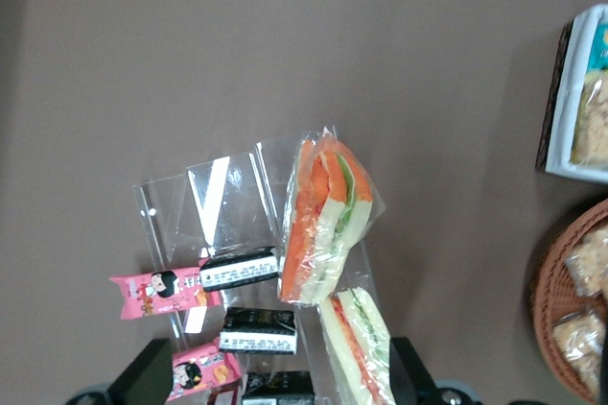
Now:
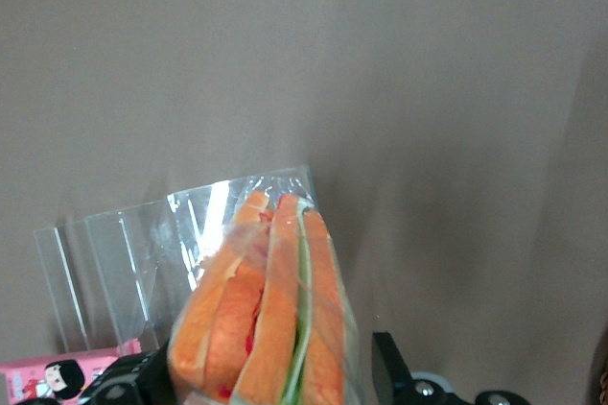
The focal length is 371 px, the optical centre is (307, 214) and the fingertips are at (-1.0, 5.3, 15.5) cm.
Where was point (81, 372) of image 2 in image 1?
[176, 279]
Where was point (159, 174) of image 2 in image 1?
[216, 145]
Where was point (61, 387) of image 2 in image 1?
[163, 288]
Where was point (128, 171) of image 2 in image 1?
[194, 143]
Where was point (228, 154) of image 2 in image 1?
[266, 130]
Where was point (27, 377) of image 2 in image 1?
[139, 282]
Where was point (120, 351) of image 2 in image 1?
[203, 261]
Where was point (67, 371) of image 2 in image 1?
[166, 278]
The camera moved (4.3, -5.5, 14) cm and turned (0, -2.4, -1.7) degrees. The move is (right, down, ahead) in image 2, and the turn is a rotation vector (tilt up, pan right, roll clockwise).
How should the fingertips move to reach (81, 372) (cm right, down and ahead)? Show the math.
In image 1: (176, 279)
Lens distortion: small
Corrected for the turn = (176, 279) rotated by (0, 2.4, 1.7) degrees = (191, 274)
Parallax in x = 191 − 81 = 110 px
Pixels from centre = 191 − 307 = -116 px
Depth = (focal length × move right − pixels from centre × move ahead) ÷ parallax = (371 × 4.3 − (-116) × 14) ÷ 110 = (1595.3 − (-1624)) ÷ 110 = 3219.3 ÷ 110 = 29.3 cm
Right of the camera ≈ -18.0 cm
Down from the camera ≈ 12.7 cm
From the fingertips = (right, down, depth) − fingertips = (-18.0, 12.7, 29.3) − (-1.0, 5.3, 15.5) = (-17.0, 7.4, 13.8) cm
Between the fingers? no
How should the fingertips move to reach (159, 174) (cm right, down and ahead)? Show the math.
In image 1: (216, 145)
Lens distortion: small
Corrected for the turn = (216, 145) rotated by (0, 2.4, 1.7) degrees = (234, 143)
Parallax in x = 234 − 159 = 75 px
Pixels from centre = 234 − 307 = -73 px
Depth = (focal length × move right − pixels from centre × move ahead) ÷ parallax = (371 × 4.3 − (-73) × 14) ÷ 75 = (1595.3 − (-1022)) ÷ 75 = 2617.3 ÷ 75 = 34.9 cm
Right of the camera = (x − centre x) × depth ÷ focal length = (159 − 307) × 34.9 ÷ 371 = -13.9 cm
Down from the camera = (y − centre y) × depth ÷ focal length = (174 − 214) × 34.9 ÷ 371 = -3.8 cm
From the fingertips = (right, down, depth) − fingertips = (-13.9, -3.8, 34.9) − (-1.0, 5.3, 15.5) = (-12.9, -9.1, 19.4) cm
Between the fingers? no
